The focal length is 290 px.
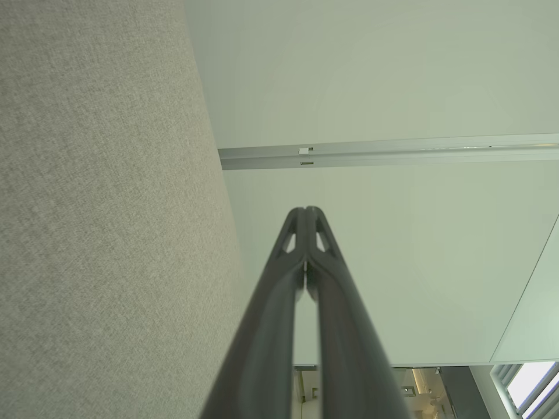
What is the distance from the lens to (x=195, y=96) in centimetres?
33.3

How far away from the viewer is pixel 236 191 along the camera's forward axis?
82.9 cm

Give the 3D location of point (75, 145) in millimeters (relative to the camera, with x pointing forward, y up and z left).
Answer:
(170, 38, 120)

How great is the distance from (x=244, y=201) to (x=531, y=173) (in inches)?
31.49

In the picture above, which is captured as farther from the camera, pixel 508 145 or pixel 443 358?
pixel 443 358

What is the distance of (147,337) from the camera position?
0.237 meters

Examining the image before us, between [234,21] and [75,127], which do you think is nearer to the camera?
[75,127]

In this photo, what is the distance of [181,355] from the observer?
290mm

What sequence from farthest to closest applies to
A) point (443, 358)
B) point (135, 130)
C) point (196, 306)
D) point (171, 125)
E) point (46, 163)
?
1. point (443, 358)
2. point (196, 306)
3. point (171, 125)
4. point (135, 130)
5. point (46, 163)

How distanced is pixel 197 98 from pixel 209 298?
24.2 centimetres

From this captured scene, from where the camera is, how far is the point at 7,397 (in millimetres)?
136

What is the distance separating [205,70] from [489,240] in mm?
941

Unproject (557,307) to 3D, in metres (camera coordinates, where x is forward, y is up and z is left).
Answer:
(0.962, -0.366, -1.025)

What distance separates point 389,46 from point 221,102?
1.310 feet

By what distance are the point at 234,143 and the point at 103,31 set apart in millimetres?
556

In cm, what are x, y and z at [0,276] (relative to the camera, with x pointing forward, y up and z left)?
(13.3, -3.1, 12.9)

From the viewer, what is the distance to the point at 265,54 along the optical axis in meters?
0.616

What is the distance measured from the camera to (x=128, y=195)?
0.707 ft

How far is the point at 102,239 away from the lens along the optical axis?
19.2 centimetres

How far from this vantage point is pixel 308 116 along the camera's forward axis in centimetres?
68.0

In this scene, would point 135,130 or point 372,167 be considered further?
point 372,167

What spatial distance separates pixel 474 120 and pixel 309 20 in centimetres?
45.9

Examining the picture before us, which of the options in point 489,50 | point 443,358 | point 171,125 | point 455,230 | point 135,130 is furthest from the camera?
point 443,358
